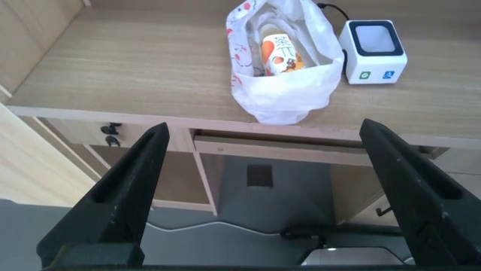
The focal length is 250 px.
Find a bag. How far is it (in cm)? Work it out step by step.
Position in the image: (279, 97)
Edges: (231, 62), (343, 62)
Span in the image = 343 − 231 = 112 px
Real span ≈ 17.2 cm
Distance = focal length × real span ÷ span in the image = 250 × 17.2 ÷ 112 = 38.4 cm
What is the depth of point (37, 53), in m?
0.50
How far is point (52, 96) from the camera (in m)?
0.45
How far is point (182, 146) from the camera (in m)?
0.54
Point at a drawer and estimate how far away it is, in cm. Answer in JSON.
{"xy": [80, 131], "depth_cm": 51.4}
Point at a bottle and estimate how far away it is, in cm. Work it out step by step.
Position in the image: (282, 60)
Edges: (262, 52), (293, 44)
Span in the image = √((293 − 262)² + (52 − 44)²) = 32 px
Real span ≈ 5.6 cm
Distance = focal length × real span ÷ span in the image = 250 × 5.6 ÷ 32 = 43.8 cm
